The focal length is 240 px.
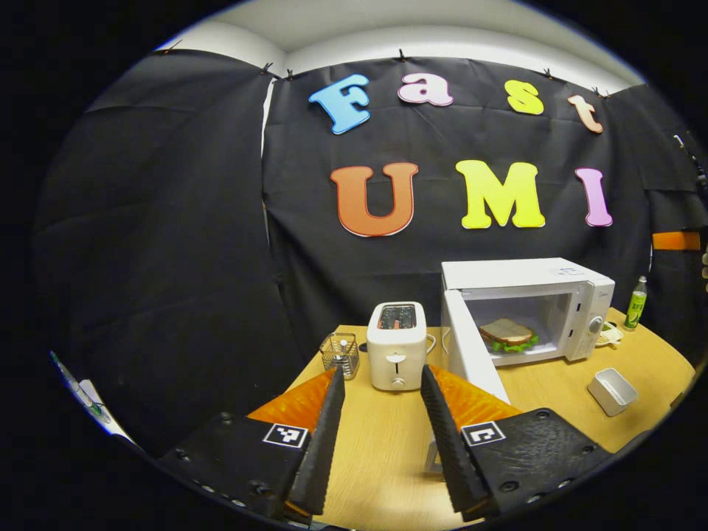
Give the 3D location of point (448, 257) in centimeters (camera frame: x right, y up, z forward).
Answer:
(32.4, 3.1, 76.8)

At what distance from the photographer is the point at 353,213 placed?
0.792 meters

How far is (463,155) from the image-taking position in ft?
2.314

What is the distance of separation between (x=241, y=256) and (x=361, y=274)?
0.414 metres

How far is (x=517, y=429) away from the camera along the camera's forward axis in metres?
0.050

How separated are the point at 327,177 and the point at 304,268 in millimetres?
380

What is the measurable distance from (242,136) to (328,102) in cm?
37.9

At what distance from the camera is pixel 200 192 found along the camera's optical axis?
0.568 metres

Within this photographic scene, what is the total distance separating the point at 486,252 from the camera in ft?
2.449

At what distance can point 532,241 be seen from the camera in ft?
2.266

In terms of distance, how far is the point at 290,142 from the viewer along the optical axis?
2.519 ft

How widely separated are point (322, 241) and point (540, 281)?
2.192 feet

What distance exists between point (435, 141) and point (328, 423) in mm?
921

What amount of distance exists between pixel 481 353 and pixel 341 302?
68.3 cm

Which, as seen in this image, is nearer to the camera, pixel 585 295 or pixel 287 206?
pixel 585 295

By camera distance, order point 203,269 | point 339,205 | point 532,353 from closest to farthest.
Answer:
1. point 532,353
2. point 203,269
3. point 339,205

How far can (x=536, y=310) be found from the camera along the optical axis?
1.646 feet

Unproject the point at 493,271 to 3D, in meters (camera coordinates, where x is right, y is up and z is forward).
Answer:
(0.322, -0.014, 0.480)

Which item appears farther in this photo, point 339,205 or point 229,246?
point 339,205

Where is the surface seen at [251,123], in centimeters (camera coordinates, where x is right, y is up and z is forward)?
(-40.1, 58.2, 65.7)

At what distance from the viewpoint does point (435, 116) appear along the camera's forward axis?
690mm

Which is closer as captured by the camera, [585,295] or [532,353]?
[585,295]

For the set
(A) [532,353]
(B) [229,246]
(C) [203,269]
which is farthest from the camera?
(B) [229,246]
